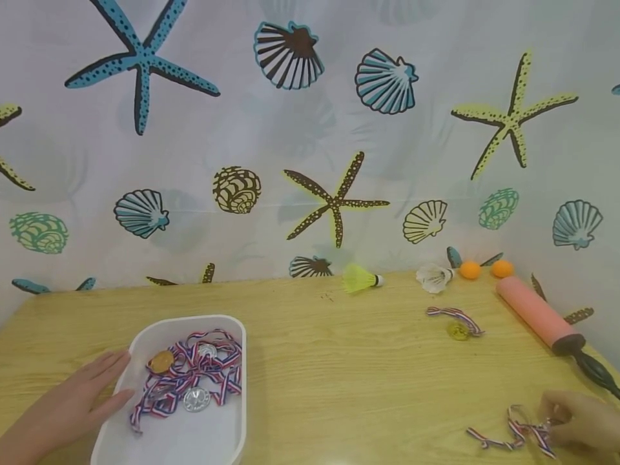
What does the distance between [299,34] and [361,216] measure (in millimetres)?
344

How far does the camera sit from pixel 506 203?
0.680 metres

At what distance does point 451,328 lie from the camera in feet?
1.995

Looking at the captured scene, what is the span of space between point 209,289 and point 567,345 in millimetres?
634

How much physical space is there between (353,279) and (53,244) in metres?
0.555

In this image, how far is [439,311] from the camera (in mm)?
639

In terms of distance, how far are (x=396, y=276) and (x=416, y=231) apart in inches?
4.42

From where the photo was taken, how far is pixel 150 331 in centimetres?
51.5

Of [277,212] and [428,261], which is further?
[428,261]

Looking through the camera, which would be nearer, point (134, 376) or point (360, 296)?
point (134, 376)

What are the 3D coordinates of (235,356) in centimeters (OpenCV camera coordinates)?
(-11.7, 21.6, 53.8)

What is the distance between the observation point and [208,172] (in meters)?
0.565

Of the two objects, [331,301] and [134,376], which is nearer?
[134,376]

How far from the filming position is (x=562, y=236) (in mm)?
621

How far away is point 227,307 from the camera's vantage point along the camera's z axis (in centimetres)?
64.7

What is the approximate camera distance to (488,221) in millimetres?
695

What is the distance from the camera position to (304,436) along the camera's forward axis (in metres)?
0.444

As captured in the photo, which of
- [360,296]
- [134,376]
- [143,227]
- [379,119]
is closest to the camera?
[134,376]

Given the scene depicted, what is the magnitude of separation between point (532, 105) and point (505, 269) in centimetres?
36.4

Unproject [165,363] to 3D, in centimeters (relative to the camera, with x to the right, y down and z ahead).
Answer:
(-21.8, 22.0, 51.7)

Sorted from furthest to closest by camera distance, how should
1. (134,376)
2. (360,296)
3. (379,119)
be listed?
(360,296) → (379,119) → (134,376)

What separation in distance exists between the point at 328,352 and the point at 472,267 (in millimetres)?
382

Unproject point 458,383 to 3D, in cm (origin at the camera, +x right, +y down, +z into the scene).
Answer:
(22.1, 24.9, 51.4)
